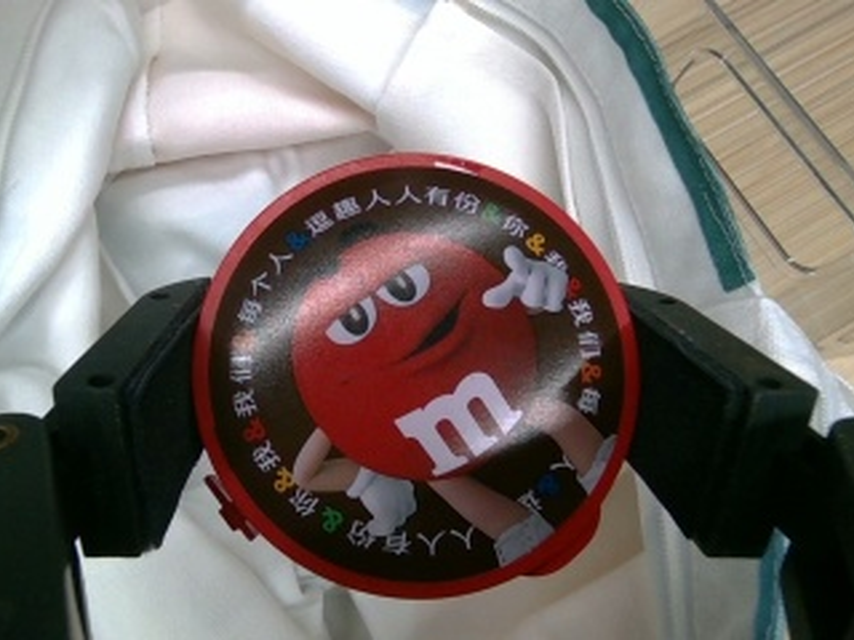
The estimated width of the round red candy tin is 0.06 metres.
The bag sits 0.21 metres from the camera.
